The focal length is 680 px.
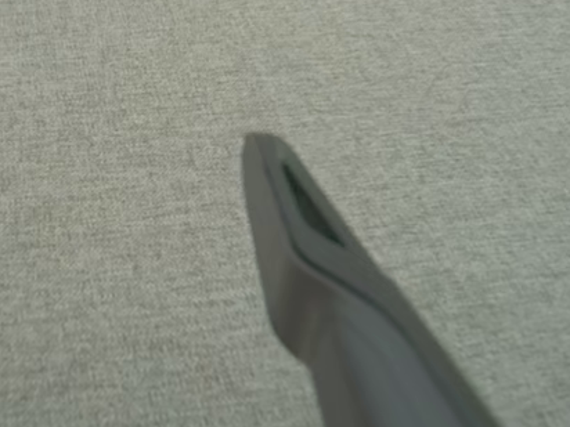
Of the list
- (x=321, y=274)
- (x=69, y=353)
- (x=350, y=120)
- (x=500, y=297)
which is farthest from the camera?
(x=350, y=120)

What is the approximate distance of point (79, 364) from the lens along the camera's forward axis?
5.70 inches

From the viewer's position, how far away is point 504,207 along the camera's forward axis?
0.649 ft

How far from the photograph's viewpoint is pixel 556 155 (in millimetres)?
214

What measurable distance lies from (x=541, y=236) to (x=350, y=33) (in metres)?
0.083

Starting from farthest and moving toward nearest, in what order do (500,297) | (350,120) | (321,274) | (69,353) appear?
(350,120)
(500,297)
(69,353)
(321,274)

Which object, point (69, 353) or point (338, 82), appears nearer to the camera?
point (69, 353)

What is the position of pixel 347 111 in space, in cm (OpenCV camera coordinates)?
(1.8, -3.0, 20.8)

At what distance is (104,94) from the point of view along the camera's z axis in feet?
0.631

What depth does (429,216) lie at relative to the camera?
0.190 metres

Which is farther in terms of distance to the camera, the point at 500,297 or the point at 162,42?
the point at 162,42

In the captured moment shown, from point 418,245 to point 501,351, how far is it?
0.028m

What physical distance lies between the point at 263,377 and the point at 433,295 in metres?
0.047

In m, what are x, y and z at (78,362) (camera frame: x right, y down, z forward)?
(-0.043, 0.032, 0.145)

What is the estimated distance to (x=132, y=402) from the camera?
0.471ft

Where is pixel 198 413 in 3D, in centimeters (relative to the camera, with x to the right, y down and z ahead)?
(-1.8, 4.0, 14.6)

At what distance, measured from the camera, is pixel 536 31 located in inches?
9.94

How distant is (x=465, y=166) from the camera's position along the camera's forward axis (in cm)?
20.4

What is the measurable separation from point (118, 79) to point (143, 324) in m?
0.079

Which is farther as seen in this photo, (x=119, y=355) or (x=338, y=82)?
(x=338, y=82)

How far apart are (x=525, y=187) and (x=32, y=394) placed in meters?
0.136

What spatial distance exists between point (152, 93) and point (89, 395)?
91mm

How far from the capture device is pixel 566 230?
0.197m
